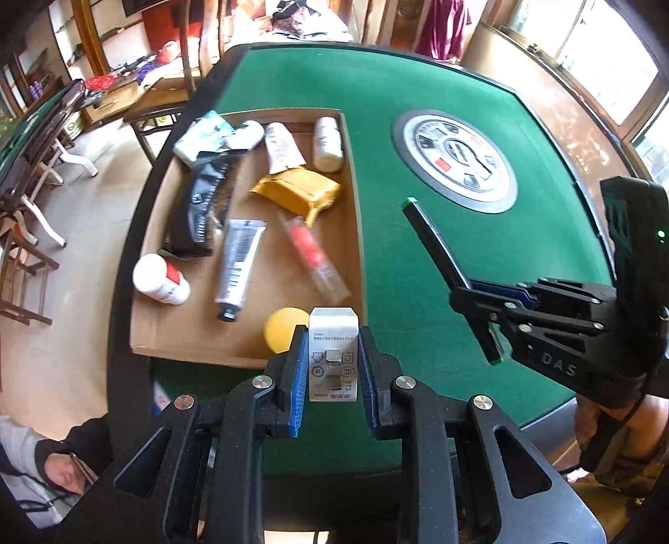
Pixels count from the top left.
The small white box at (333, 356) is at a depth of 11.4 cm.
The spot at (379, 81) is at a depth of 38.9 cm.
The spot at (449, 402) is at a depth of 7.3 cm.
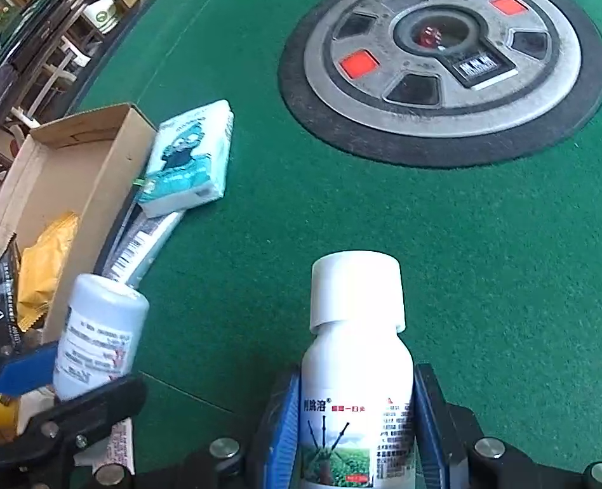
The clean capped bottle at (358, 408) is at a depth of 9.3 cm.
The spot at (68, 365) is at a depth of 15.0 cm.
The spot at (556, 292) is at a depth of 14.5 cm.
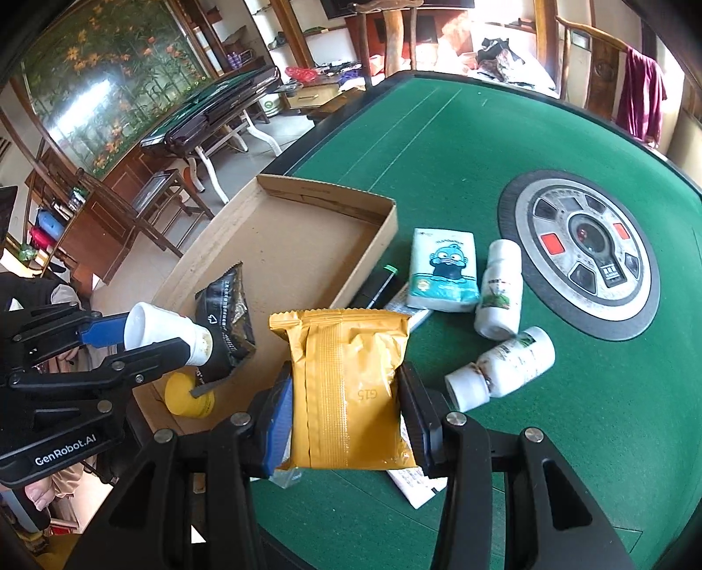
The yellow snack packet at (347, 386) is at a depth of 10.4 cm.
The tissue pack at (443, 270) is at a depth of 20.7 cm.
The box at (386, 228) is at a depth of 24.7 cm.
